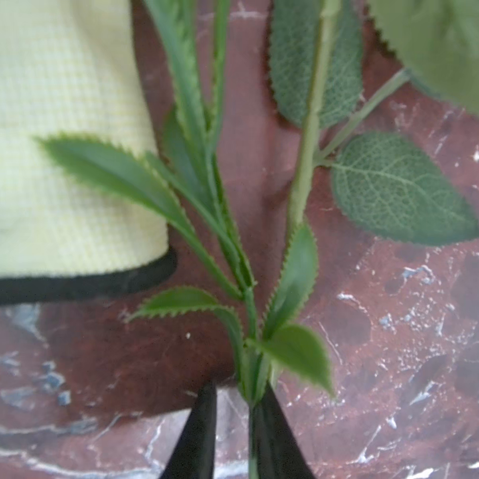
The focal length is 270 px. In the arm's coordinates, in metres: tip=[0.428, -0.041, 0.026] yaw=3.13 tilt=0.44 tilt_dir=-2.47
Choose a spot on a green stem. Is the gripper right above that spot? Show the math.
Green stem: at (399, 78)
Where the gripper would land: (231, 381)
Gap right in the picture ≈ 0.061 m
Gap up in the picture ≈ 0.101 m
Picture right, in the arm's axes = (cos(yaw), sin(yaw)) = (cos(3.13), sin(3.13)) = (-1.000, 0.012)
Picture up, in the arm's axes = (-sin(yaw), cos(yaw)) = (-0.012, -1.000)
Move = gap right × picture right + gap up × picture up = 0.061 × (-1.000, 0.012) + 0.101 × (-0.012, -1.000) = (-0.062, -0.100) m
New position = tip + move = (0.428, -0.041) + (-0.062, -0.100) = (0.366, -0.141) m
Length of the move = √((-0.062)² + (-0.100)²) = 0.118 m
Lined up (within 0.02 m)? 0.118 ≥ 0.02, so no
